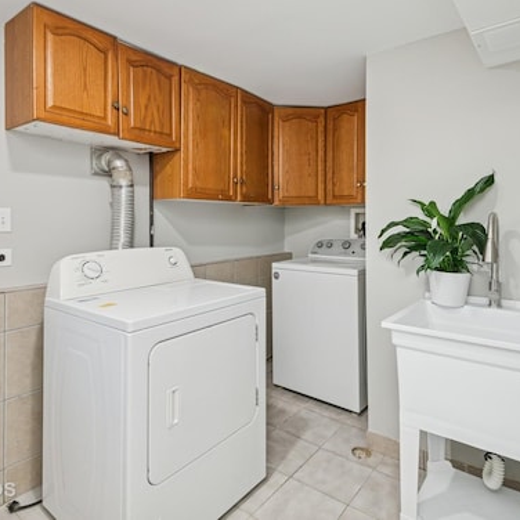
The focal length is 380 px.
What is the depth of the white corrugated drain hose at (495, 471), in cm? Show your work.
Edges: (497, 454), (490, 490)
Actual size ~ 15.1 cm
Apparent size = sqrt((497 - 490)**2 + (490 - 454)**2) = 37 px
Distance from the camera = focal length * actual size / apparent size = 380 * 15.1 / 37 = 155.1 cm
